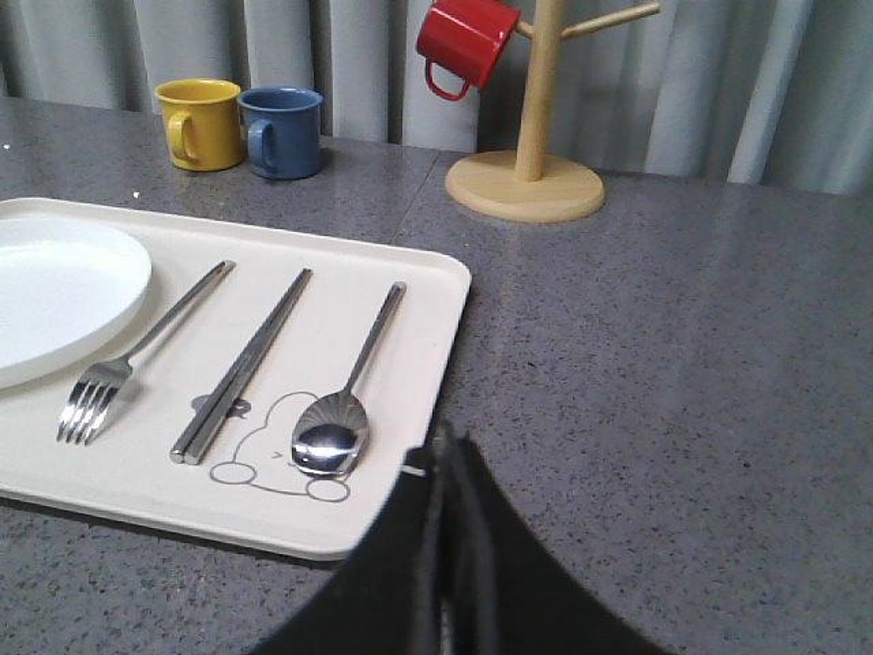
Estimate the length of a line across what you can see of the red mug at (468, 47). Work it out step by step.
Real size ≈ 6.8 cm
Endpoints: (422, 24), (495, 61)
Size in pixels = √((495 - 422)² + (61 - 24)²) = 82 px
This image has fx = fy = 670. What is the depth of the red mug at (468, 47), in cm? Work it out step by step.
Distance from the camera = focal length · real size / size in pixels = 670 · 6.8 / 82 = 55.6 cm
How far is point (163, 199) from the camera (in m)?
0.570
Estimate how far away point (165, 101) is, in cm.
59.1
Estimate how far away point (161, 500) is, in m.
0.305
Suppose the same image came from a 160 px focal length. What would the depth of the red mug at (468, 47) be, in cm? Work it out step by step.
Distance from the camera = focal length · real size / size in pixels = 160 · 6.8 / 82 = 13.3 cm
